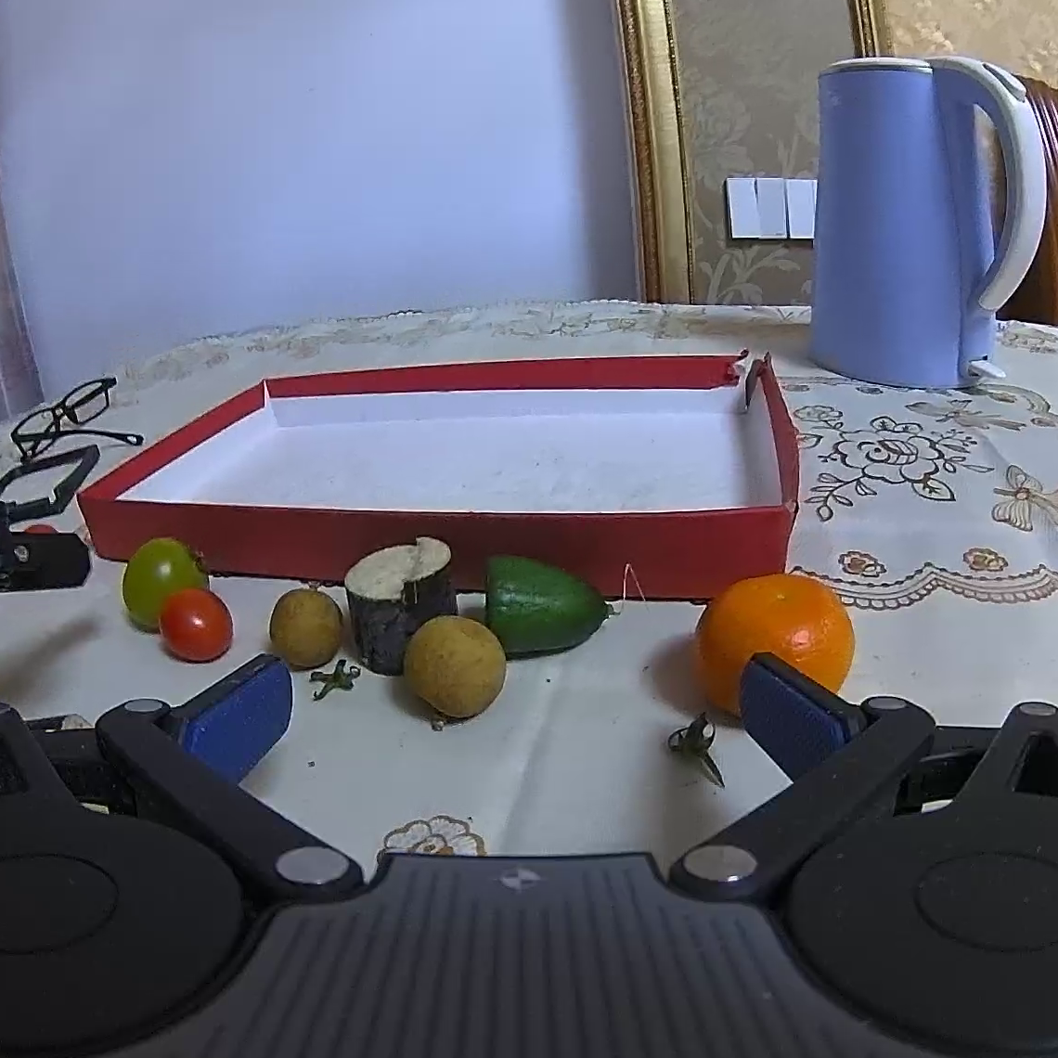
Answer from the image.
If crop_x is updated from the green cut fruit at (537, 607)'s center x to the blue kettle's center x, does the crop move toward the left or right?
right

If I put my fingers on the right side of the blue kettle, from the camera's view, are they between the blue kettle and the green cut fruit at (537, 607)?
no

Suppose the robot spins its wrist half a turn around the camera's viewing axis. Would the cut stub then appear right or left of the green tomato at (161, 565)?
left

If a robot told to pick up whichever of the cut stub or the green tomato at (161, 565) is on the left grabbed the wrong one, which did it grab?
the cut stub

Would the blue kettle need a longer hook than the cut stub to pull it in to the camera?
yes

